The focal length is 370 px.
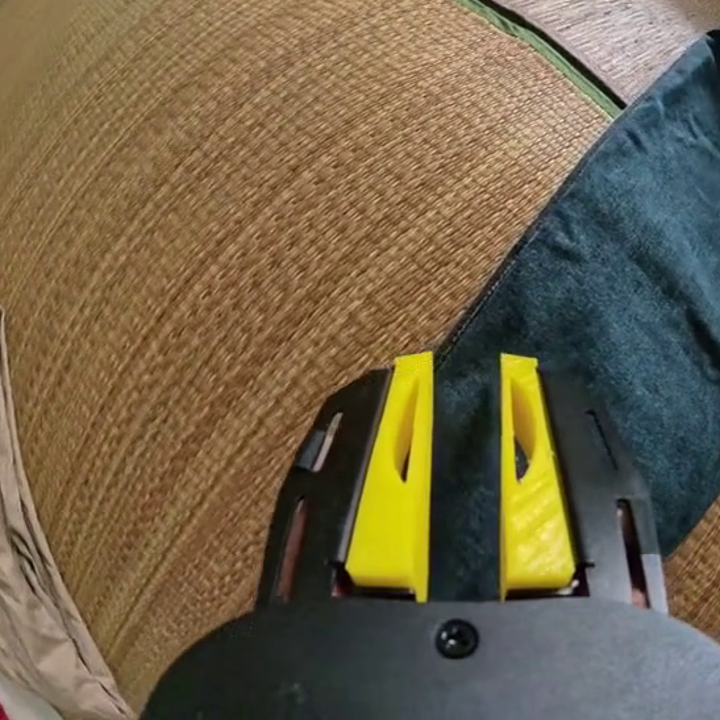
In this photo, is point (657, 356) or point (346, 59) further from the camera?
point (346, 59)

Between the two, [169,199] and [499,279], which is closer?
[499,279]

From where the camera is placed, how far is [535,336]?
197 mm

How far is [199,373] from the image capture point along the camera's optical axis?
24.6cm

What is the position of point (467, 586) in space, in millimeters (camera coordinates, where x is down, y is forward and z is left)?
(139, 195, -58)

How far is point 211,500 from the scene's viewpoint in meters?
0.24

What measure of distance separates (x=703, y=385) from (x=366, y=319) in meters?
0.24

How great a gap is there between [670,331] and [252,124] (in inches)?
13.54

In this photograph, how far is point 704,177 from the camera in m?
0.20

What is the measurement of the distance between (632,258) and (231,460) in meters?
0.30

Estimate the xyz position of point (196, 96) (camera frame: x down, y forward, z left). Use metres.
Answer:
(-0.218, 0.265, 0.157)

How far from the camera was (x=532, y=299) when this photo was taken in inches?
7.78

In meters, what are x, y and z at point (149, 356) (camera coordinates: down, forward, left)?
(-0.002, 0.253, 0.153)

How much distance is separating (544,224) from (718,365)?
0.17m

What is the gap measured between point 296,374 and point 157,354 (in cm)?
10.8

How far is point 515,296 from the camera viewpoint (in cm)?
19.9

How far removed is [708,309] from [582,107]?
0.20 meters

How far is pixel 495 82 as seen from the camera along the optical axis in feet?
0.76

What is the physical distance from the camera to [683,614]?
0.586 ft

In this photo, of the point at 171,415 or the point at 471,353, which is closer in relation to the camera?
the point at 471,353

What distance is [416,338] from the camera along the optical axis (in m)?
0.23
